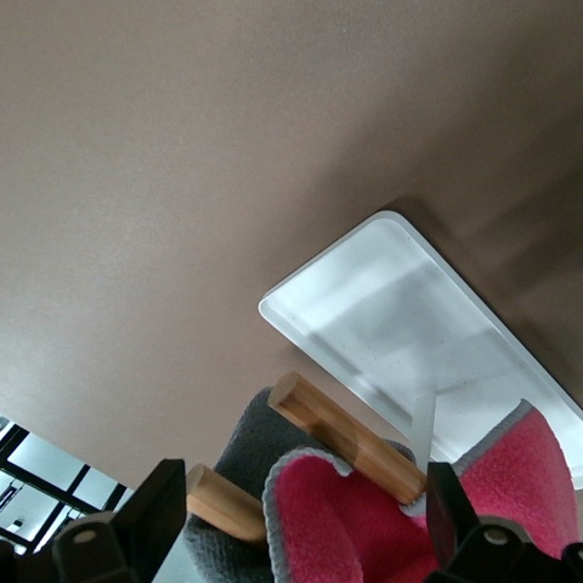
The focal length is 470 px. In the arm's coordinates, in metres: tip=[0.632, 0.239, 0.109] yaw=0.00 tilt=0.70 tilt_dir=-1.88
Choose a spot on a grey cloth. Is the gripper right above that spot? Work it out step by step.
Grey cloth: pixel (264, 436)
Spot straight below the gripper: (307, 474)
Gap right in the image ~ -0.029 m
Gap up in the image ~ -0.028 m (measured in the arm's xy plane; from this camera angle, the point appears above the landing spot)
Image right, in the arm's axes = (cos(yaw), sin(yaw)) = (cos(0.00), sin(0.00)) = (1.000, 0.000)
Image up, in the arm's axes = (-sin(yaw), cos(yaw)) = (0.000, 1.000)
Move = gap right * image right + gap up * image up = -0.029 * (1.000, 0.000) + (-0.028) * (0.000, 1.000) = (-0.029, -0.028) m
Target = tip + move = (0.632, 0.239) + (-0.029, -0.028) = (0.603, 0.211) m
Length of the move = sqrt((-0.029)**2 + (-0.028)**2) = 0.040 m
Lined up (within 0.02 m)? 0.040 >= 0.02, so no
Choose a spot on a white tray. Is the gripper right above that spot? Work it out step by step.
White tray: pixel (377, 309)
Spot straight below the gripper: (307, 474)
Gap right in the image ~ 0.006 m
Gap up in the image ~ -0.022 m (measured in the arm's xy plane; from this camera angle, the point appears above the landing spot)
Image right, in the arm's axes = (cos(yaw), sin(yaw)) = (cos(0.00), sin(0.00)) = (1.000, 0.000)
Image up, in the arm's axes = (-sin(yaw), cos(yaw)) = (0.000, 1.000)
Move = gap right * image right + gap up * image up = 0.006 * (1.000, 0.000) + (-0.022) * (0.000, 1.000) = (0.006, -0.022) m
Target = tip + move = (0.632, 0.239) + (0.006, -0.022) = (0.638, 0.217) m
Length of the move = sqrt(0.006**2 + (-0.022)**2) = 0.023 m
Lined up (within 0.02 m)? 0.023 >= 0.02, so no
